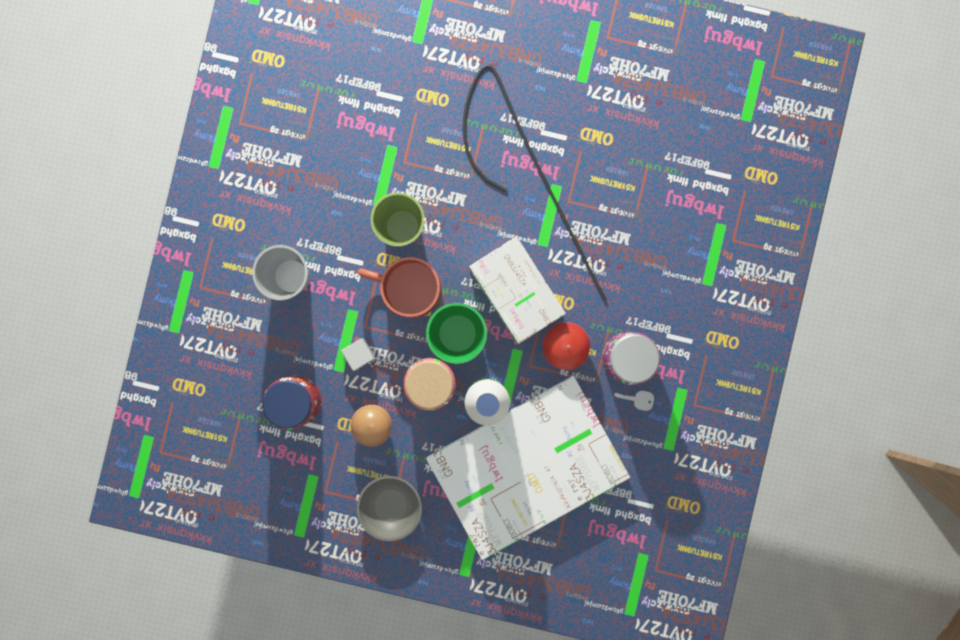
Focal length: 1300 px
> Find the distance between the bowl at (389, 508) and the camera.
~5.9 ft
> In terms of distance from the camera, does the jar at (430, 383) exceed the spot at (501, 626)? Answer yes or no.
no
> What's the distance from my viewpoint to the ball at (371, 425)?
~5.7 ft
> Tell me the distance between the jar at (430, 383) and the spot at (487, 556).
~0.9 ft
